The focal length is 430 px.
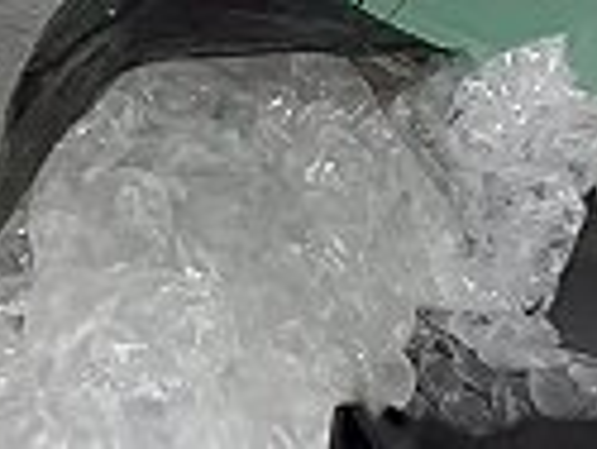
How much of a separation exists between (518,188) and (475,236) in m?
0.027

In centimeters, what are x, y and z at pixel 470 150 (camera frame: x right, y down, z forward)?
(7.7, -3.3, 19.6)

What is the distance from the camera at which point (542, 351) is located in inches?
7.18

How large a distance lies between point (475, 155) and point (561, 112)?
0.038 metres

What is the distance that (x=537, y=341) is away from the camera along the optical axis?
0.185 meters

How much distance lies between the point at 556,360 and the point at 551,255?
0.145 ft

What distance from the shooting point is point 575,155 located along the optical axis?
0.615 ft

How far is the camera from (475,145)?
0.642 ft

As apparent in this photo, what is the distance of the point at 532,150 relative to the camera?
192mm

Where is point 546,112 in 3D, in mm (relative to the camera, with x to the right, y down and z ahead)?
(107, -48, 190)

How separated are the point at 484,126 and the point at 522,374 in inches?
4.22

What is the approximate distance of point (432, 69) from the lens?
0.655 ft

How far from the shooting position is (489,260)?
0.197 metres

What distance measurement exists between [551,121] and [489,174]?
0.033 metres

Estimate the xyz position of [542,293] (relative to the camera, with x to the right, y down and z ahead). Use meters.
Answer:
(0.109, 0.031, 0.198)

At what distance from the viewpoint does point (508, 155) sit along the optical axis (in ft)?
0.635

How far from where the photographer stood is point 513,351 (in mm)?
185

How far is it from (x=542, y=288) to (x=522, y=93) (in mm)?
86
